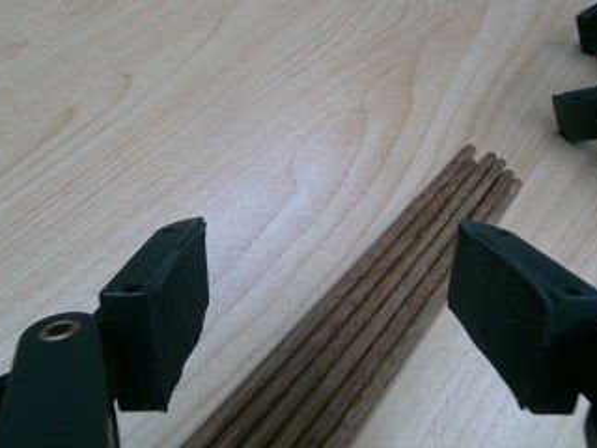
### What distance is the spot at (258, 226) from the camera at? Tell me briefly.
Around 16.5 cm.

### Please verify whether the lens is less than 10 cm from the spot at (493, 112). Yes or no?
no

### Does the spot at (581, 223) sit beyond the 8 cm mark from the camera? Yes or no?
yes

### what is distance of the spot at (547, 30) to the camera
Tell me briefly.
Roughly 24.0 cm.

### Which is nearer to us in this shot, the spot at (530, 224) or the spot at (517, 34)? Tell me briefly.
Closer: the spot at (530, 224)

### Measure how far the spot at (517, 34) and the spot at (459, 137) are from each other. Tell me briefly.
Straight line: 9.4 cm.

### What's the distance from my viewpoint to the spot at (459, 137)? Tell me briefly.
19.5 cm or so.

